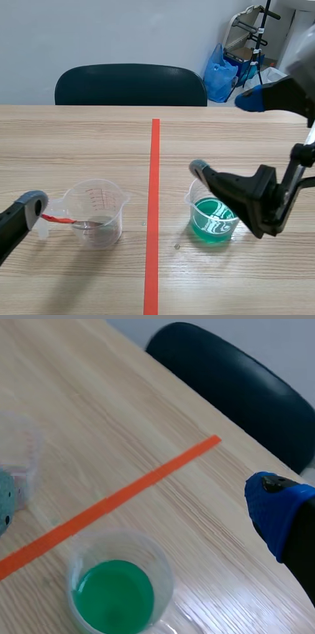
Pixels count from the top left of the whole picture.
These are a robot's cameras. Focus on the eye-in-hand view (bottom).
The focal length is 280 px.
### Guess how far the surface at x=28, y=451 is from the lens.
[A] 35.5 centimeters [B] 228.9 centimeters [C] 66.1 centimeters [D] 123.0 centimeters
[A]

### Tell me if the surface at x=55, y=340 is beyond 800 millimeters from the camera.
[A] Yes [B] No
[B]

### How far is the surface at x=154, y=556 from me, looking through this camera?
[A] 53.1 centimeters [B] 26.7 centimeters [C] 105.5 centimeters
[B]

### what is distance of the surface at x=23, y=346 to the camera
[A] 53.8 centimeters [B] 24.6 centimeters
[A]

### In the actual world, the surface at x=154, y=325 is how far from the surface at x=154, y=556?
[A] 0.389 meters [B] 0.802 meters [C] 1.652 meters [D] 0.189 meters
[B]

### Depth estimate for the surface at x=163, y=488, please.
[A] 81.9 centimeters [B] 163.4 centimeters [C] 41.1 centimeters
[C]

